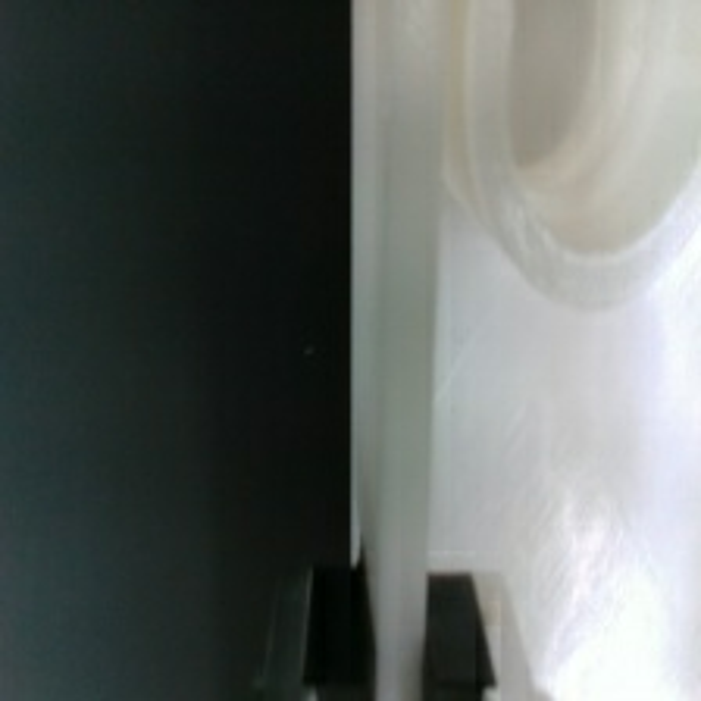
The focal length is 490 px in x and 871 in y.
In this image, the depth of the spot at (42, 242) is roughly 10.3 cm.
The spot at (336, 276) and the spot at (23, 427) sit about 7.3 cm from each other.
The distance from the camera to the spot at (283, 402) is 11.3 cm.
From the lens, the spot at (170, 220) is about 10.4 cm away.
The photo places the spot at (133, 220) at a depth of 10.4 cm.
The range from the camera to the spot at (336, 276) is 10.8 cm.
Measured from the camera, the spot at (183, 176) is 10.2 cm away.
The direct distance between the spot at (170, 220) and the spot at (183, 176) works out to 0.6 cm.
